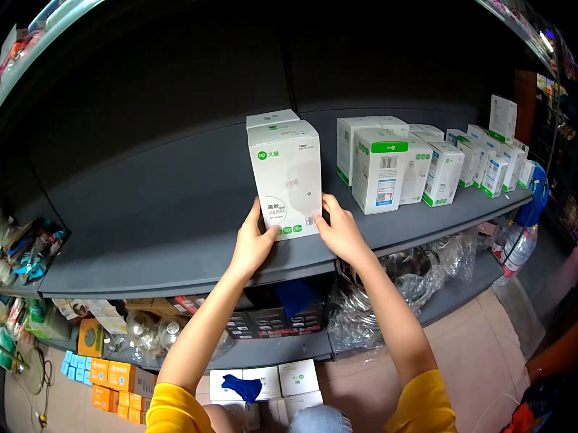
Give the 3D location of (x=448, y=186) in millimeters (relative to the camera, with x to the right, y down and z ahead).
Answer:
(368, -68, 415)

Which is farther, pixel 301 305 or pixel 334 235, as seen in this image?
pixel 301 305

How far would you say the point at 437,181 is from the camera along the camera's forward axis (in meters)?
0.41

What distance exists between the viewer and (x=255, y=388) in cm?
47.4

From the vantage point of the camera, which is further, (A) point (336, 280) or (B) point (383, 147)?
(A) point (336, 280)

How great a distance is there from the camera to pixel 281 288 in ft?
1.71

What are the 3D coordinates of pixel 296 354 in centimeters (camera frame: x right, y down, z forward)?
(2.9, 42.6, 59.6)

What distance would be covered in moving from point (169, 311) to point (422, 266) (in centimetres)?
80.1

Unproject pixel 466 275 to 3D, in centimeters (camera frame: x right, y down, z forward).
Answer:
(52.2, 16.8, 48.0)

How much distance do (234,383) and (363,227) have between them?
1.759ft

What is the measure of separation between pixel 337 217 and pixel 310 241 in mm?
90

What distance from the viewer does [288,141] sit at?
310mm

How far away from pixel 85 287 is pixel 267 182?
52.5 centimetres

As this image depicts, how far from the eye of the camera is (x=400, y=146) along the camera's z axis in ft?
1.20

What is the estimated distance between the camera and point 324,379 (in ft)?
2.13

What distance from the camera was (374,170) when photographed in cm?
39.1

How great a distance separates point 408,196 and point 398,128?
6.68 inches

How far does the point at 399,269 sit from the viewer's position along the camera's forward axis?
589mm

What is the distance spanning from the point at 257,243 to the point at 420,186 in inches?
15.04

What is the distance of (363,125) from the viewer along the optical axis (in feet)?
1.50
